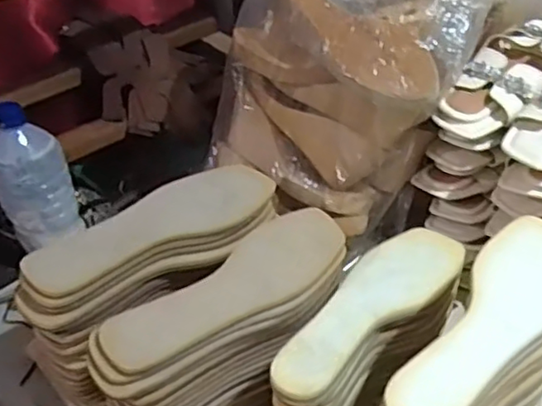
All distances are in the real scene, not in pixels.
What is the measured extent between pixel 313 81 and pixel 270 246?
0.211m

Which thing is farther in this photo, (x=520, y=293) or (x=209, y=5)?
(x=209, y=5)

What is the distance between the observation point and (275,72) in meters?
0.707

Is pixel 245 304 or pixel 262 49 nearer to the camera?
pixel 245 304

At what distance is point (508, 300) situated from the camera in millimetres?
449

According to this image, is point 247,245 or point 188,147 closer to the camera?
point 247,245

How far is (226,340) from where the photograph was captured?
533mm

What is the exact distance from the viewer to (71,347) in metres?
0.591

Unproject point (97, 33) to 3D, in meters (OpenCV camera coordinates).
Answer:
(-0.261, -0.261, 1.042)

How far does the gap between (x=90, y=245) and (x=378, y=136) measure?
0.982 ft

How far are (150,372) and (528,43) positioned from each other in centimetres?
53.7

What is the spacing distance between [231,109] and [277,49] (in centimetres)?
9.9

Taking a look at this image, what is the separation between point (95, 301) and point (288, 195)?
23.8 cm

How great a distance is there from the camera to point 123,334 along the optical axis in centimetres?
50.4

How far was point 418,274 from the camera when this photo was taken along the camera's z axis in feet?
1.931

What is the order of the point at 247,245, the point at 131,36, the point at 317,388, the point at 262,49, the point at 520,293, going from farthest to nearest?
the point at 131,36, the point at 262,49, the point at 247,245, the point at 317,388, the point at 520,293

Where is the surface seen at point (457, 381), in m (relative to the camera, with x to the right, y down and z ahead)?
(0.128, 0.123, 0.408)

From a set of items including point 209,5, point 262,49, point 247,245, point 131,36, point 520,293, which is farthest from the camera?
point 209,5

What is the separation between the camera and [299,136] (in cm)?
70.1

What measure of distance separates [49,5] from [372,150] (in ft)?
2.089

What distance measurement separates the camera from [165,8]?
3.763 feet

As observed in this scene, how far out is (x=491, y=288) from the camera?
1.514 feet

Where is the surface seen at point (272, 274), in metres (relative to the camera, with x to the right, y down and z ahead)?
(0.003, 0.065, 0.563)
